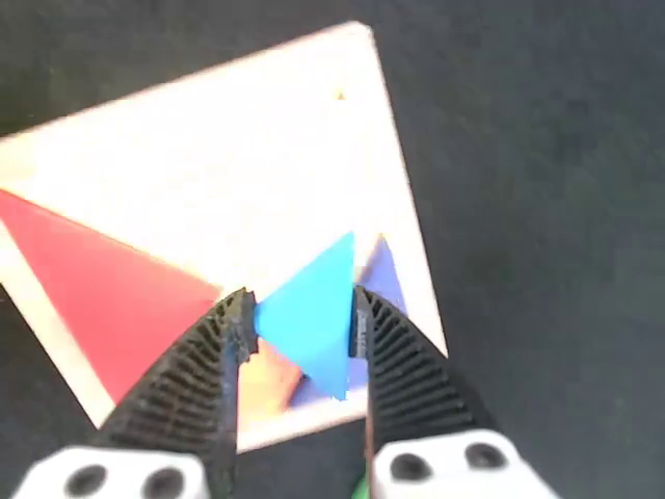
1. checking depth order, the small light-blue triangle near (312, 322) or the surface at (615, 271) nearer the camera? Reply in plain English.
I'd say the small light-blue triangle near (312, 322).
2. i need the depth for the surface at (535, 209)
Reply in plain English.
The depth is 16.7 cm.
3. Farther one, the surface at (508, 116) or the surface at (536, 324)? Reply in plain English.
the surface at (536, 324)
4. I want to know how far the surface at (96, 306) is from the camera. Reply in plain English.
Looks like 15.5 cm.
